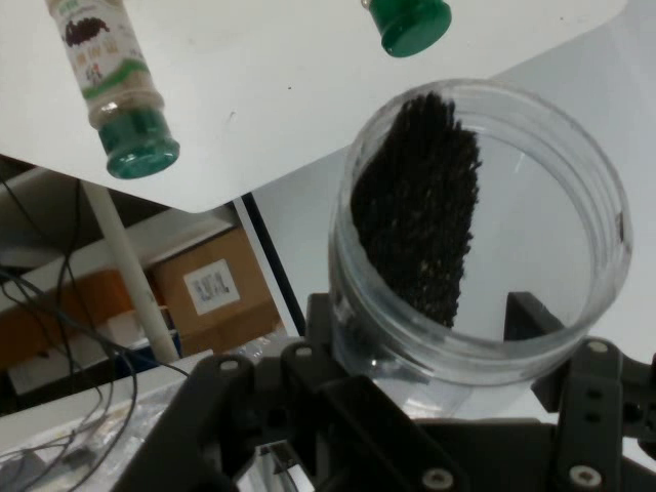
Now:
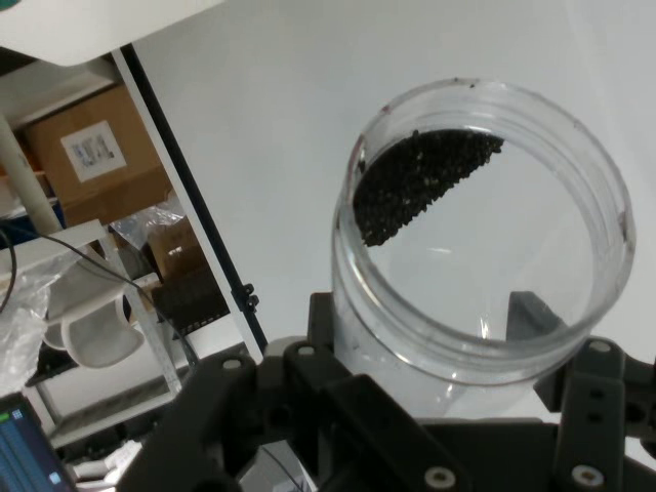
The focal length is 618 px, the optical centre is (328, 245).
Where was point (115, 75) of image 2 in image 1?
[234, 219]
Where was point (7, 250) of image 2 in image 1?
[130, 378]
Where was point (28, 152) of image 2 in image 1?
[155, 288]
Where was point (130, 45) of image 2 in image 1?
[250, 194]
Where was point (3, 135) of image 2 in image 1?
[135, 274]
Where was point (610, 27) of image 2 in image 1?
out of view
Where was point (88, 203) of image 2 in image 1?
[203, 335]
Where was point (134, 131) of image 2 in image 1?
[248, 268]
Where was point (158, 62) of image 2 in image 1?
[272, 206]
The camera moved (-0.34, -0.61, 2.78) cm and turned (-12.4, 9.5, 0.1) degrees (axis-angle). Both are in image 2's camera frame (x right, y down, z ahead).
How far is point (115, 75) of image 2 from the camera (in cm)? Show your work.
In image 1: (234, 219)
Lens distortion: small
With the camera's turn undone = (234, 219) rotated by (12.4, -9.5, -0.1) degrees = (120, 78)
Parallax in x = 120 − 115 = 5 px, too small to triangulate
Depth ≈ 122.4 cm
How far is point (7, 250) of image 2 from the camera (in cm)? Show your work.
In image 1: (130, 378)
Lens distortion: small
With the camera's turn undone = (130, 378) rotated by (12.4, -9.5, -0.1) degrees = (16, 247)
Parallax in x = 16 − 7 = 9 px, too small to triangulate
Depth ≈ 86.3 cm
